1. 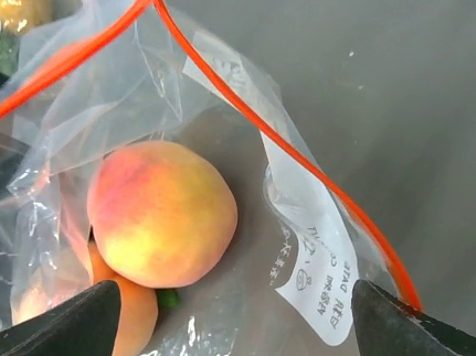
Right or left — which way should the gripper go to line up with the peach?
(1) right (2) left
2
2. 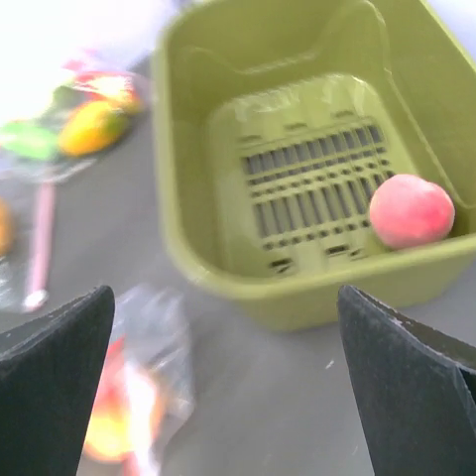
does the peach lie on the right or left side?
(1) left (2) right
2
